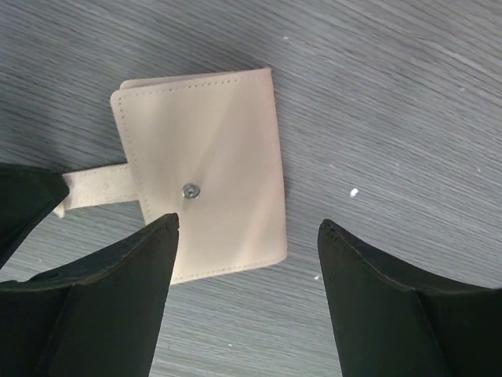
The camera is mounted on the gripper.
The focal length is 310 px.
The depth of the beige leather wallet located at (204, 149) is 15.3 centimeters.
